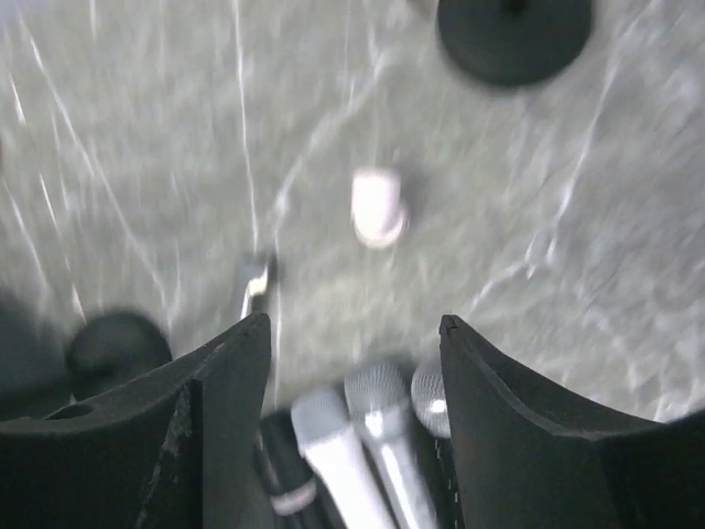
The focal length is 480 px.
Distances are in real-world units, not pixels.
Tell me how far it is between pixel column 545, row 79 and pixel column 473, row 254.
13.5 cm

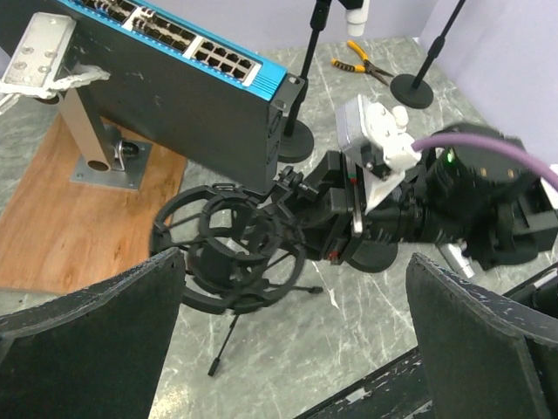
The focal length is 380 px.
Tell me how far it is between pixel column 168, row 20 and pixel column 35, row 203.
35.1 cm

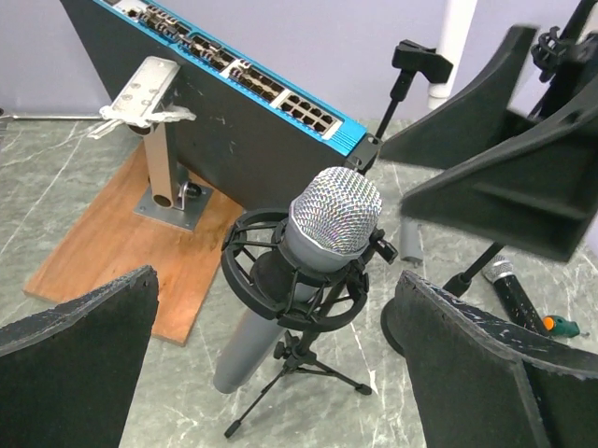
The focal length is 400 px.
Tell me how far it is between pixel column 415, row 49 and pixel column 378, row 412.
48.3 cm

